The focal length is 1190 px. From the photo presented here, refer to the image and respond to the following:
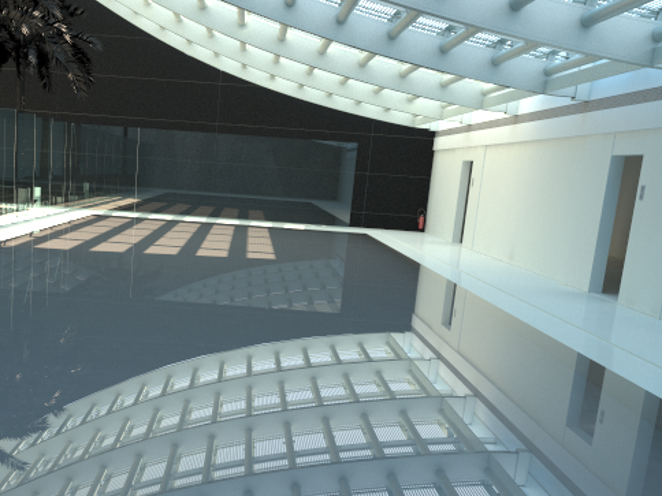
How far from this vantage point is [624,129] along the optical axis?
2112 centimetres

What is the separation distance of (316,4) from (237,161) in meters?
17.7

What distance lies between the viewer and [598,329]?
15.9 m

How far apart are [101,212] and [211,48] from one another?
7.39m

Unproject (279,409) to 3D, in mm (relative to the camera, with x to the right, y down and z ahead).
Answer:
(-367, 1171, 8979)

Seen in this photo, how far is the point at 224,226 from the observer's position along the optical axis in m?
37.3

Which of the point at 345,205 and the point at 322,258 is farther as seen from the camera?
the point at 345,205

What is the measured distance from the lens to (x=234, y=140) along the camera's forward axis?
4058cm

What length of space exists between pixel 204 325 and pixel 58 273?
17.8ft

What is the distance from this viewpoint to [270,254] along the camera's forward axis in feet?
85.4

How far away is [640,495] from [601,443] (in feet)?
4.89

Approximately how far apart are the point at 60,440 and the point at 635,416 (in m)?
4.96

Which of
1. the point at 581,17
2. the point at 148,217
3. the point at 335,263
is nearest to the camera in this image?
the point at 581,17

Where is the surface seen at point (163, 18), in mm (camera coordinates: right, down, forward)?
(-4643, -6096, 35015)

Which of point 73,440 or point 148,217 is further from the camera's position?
point 148,217

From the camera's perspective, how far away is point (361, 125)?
1658 inches

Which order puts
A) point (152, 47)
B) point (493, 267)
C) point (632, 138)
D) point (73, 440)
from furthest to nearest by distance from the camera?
point (152, 47)
point (493, 267)
point (632, 138)
point (73, 440)

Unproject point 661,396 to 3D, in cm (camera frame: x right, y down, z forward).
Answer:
(296, 134, 1113)

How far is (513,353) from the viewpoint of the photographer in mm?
13324

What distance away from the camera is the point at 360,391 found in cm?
1007

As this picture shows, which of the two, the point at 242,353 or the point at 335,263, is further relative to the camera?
the point at 335,263

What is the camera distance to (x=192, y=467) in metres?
6.91

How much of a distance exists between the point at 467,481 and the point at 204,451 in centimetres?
162
